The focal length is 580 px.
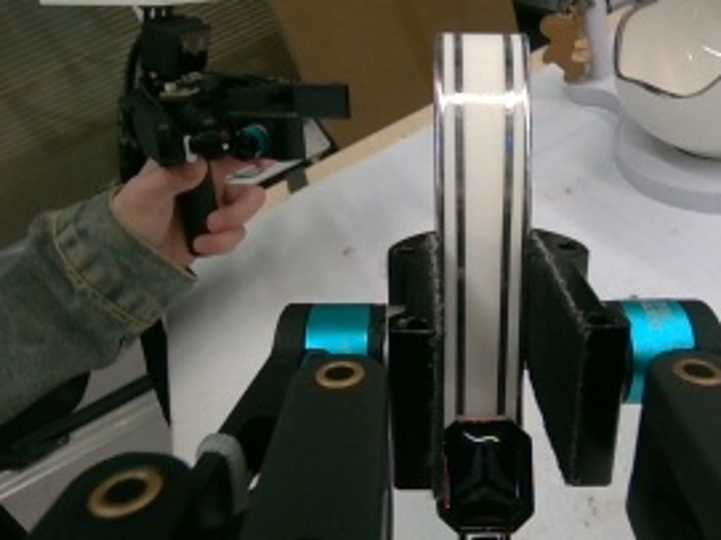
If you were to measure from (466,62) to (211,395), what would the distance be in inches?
12.54

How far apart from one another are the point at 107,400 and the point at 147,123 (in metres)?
1.343

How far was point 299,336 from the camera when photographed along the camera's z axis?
8.6cm

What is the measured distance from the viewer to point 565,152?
1.369 ft

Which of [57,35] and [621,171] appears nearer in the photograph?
[621,171]

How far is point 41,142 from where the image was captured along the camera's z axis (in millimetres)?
1982

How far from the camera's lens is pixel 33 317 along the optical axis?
14.39 inches

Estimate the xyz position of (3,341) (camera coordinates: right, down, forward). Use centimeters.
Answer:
(-20.8, 4.2, 36.2)

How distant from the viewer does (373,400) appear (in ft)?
0.217

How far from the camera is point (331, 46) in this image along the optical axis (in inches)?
70.40

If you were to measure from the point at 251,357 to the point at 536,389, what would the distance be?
1.000ft

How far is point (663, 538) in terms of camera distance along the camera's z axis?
6.7 centimetres

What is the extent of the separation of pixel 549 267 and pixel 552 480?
179 millimetres

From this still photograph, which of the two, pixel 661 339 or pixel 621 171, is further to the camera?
pixel 621 171

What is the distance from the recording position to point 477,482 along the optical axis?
0.088m

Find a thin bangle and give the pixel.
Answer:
[480, 192]

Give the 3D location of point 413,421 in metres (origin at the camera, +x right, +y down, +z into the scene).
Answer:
(0.008, 0.021, 0.081)
